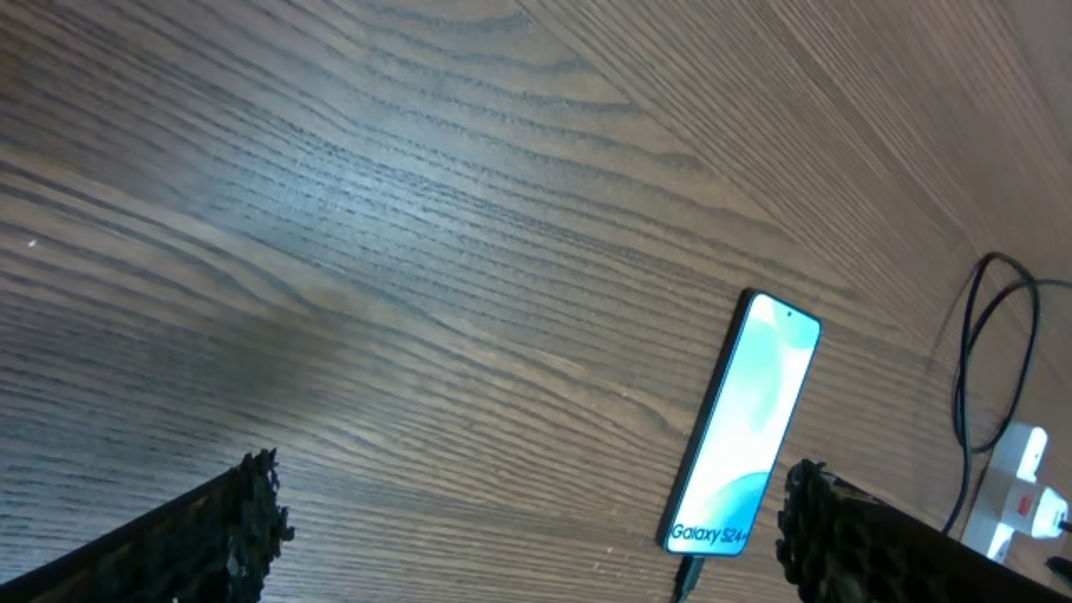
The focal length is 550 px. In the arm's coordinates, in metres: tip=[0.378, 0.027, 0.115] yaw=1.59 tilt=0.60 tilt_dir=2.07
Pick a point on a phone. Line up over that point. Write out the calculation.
Phone: at (773, 340)
Going straight down, the gripper lands at: (356, 337)
Gap right in the image ≈ 0.232 m
Gap up in the image ≈ -0.029 m
Image right, in the arm's axes = (cos(yaw), sin(yaw)) = (cos(1.59), sin(1.59)) = (-0.019, 1.000)
Image up, in the arm's axes = (-sin(yaw), cos(yaw)) = (-1.000, -0.019)
Move = gap right × image right + gap up × image up = 0.232 × (-0.019, 1.000) + (-0.029) × (-1.000, -0.019) = (0.025, 0.233) m
New position = tip + move = (0.378, 0.027) + (0.025, 0.233) = (0.403, 0.260) m
Distance to move = √(0.025² + 0.233²) = 0.234 m
Already lined up (within 0.02 m)? 0.234 ≥ 0.02, so no
